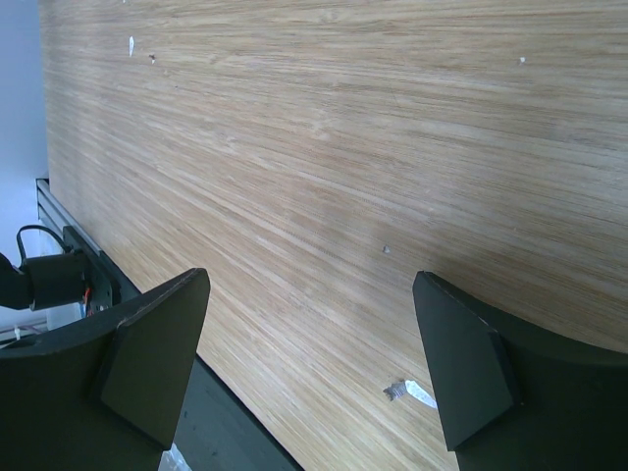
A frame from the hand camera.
[request] When you look at this picture and think about how far things are from the camera, which would you say is nearer, the spot at pixel (x=411, y=65) or the spot at pixel (x=300, y=338)?
[reply] the spot at pixel (x=411, y=65)
[request] Would you say the small white scrap seen at (x=412, y=393) or the spot at pixel (x=20, y=22) is farther from the camera?
[reply] the spot at pixel (x=20, y=22)
[request] If I drew a straight line from the spot at pixel (x=487, y=207) to the small white scrap seen at (x=412, y=393), how long would it be?
[reply] approximately 3.3 in
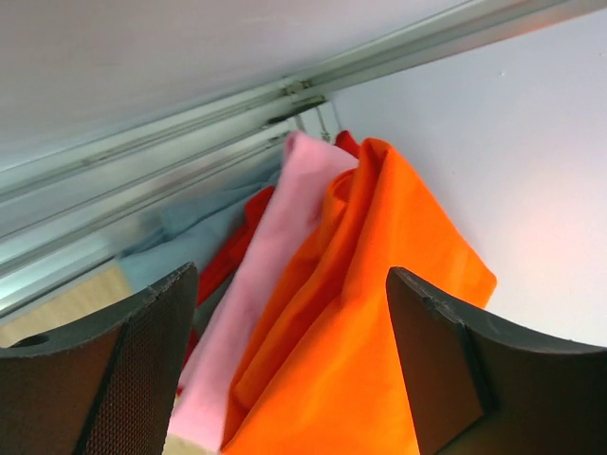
[request] When you look at this picture and think about how far things are from the camera, which would you say is nearer, the aluminium frame rail seen at (x=191, y=124) or the orange tee seen at (x=379, y=314)?
[reply] the orange tee
[request] Would you say the spot at pixel (x=64, y=247) or the spot at pixel (x=360, y=272) is farther from the camera?
[reply] the spot at pixel (x=64, y=247)
[request] If I drew a straight line from the aluminium frame rail seen at (x=191, y=124) to the spot at pixel (x=358, y=167), how long would it be?
[reply] approximately 7.5 in
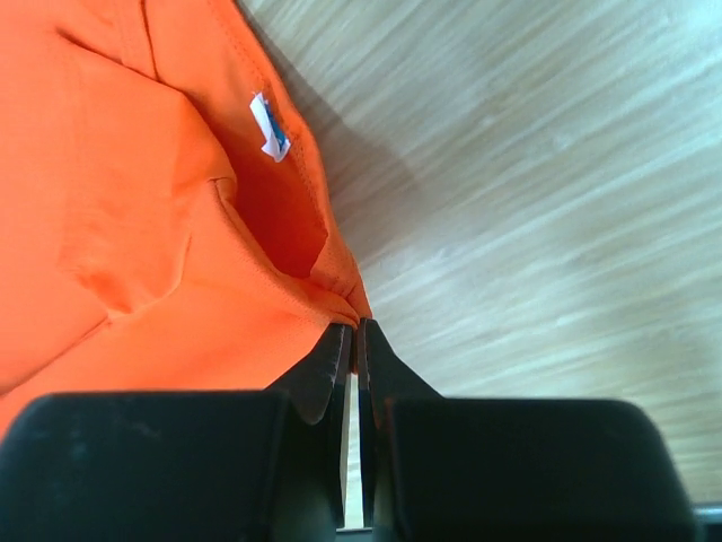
[request] When you look at this picture and think about how far things are from the camera, which would you say is nearer, the spot at pixel (x=163, y=307) or the small white label seen at (x=267, y=125)?
[reply] the small white label seen at (x=267, y=125)
[request] Would you say the spot at pixel (x=669, y=293) or the spot at pixel (x=87, y=147) is farther from the camera?
[reply] the spot at pixel (x=87, y=147)
[request] If I drew a straight line from the small white label seen at (x=267, y=125) to the spot at pixel (x=248, y=353), how long would it be?
[reply] approximately 5.0 in
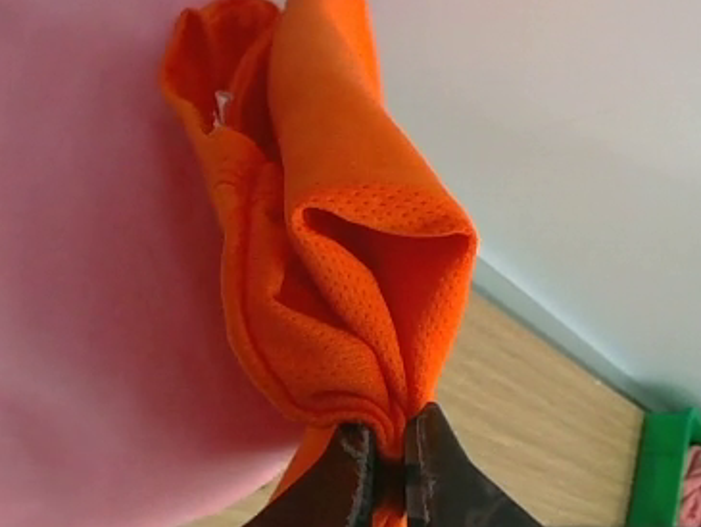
[request] When you look at this picture and think about how far things are from the camera, which would you say is nearer, the spot at pixel (x=623, y=177) or the bunched orange cloth seen at (x=337, y=272)?
[reply] the bunched orange cloth seen at (x=337, y=272)
[request] Would you say the spot at pixel (x=125, y=18) or the spot at pixel (x=244, y=185) is farther from the camera?
[reply] the spot at pixel (x=125, y=18)
[request] If I drew a straight line from the bunched orange cloth seen at (x=337, y=272) to the spot at pixel (x=210, y=431), how long would it be?
[reply] approximately 5.8 in
